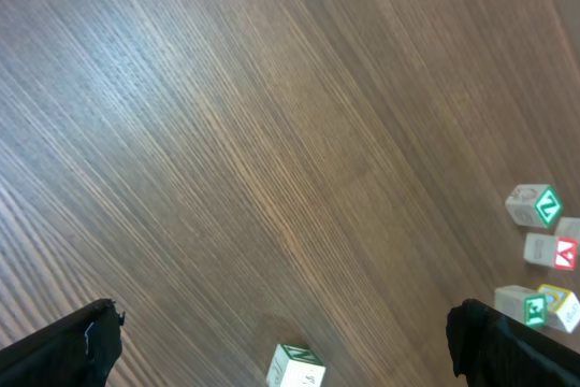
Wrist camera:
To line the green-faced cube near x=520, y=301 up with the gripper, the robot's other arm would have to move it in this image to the left.
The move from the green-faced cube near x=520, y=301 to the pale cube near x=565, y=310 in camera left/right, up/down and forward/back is 5.3 cm to the right, 1.3 cm down and 1.4 cm forward.
